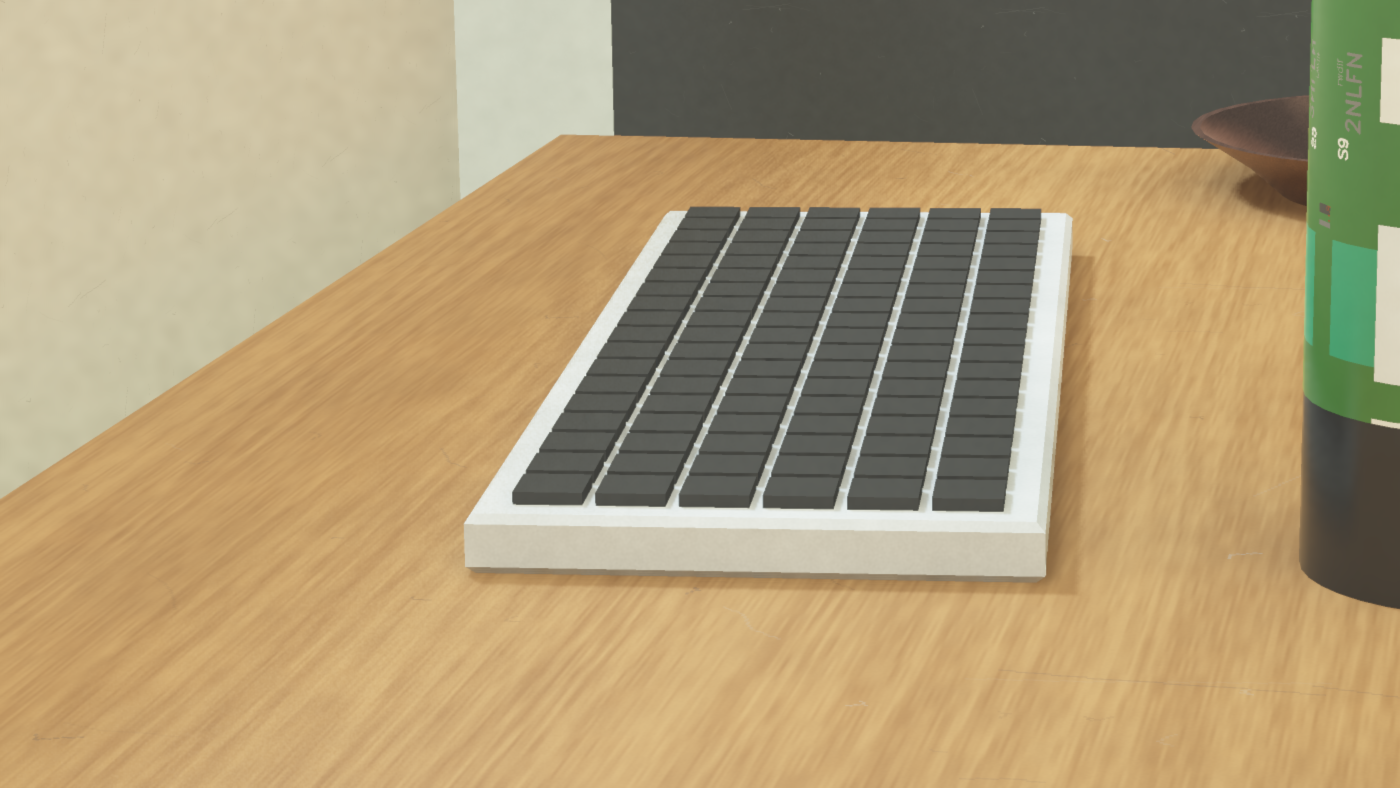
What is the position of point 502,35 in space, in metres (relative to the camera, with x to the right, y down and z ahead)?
(-0.233, -0.423, 4.242)

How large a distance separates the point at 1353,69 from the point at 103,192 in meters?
0.43

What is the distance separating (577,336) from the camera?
1040 mm

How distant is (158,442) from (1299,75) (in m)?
0.65

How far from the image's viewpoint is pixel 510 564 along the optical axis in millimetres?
808

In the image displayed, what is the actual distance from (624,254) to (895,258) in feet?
0.41

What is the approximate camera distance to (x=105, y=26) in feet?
3.44

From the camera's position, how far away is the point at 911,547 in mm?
796

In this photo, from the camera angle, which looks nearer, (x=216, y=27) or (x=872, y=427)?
(x=872, y=427)

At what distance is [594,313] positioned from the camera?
1.07 metres

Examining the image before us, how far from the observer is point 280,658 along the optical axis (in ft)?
2.47

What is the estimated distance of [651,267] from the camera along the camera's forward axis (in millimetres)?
1064

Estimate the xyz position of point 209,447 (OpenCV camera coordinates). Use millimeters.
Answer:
(-126, 14, 924)

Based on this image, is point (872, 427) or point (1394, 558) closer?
point (1394, 558)

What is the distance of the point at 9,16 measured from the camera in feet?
3.22

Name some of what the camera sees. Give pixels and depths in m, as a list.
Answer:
- keyboard (803, 405): 0.886 m

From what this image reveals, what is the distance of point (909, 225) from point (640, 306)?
135 millimetres
